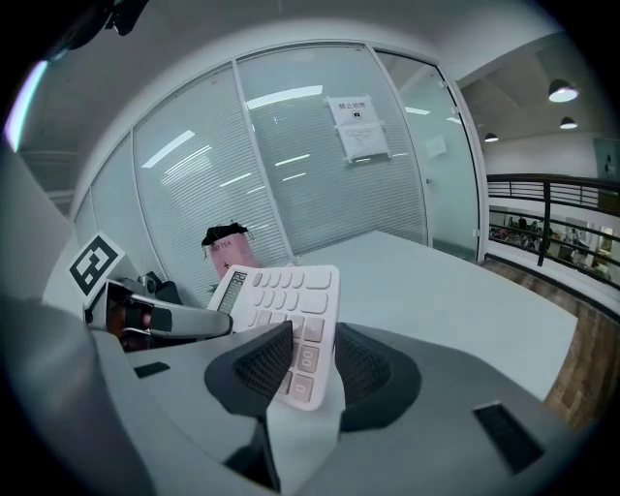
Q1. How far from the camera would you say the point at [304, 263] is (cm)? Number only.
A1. 79.4

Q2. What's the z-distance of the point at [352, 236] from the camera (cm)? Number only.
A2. 99.4

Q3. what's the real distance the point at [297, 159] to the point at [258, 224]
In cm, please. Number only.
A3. 48.9

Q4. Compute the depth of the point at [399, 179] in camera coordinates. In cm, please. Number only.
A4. 91.5

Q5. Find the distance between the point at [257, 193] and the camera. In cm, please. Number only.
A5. 86.0

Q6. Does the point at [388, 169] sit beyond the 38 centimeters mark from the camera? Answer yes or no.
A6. Yes

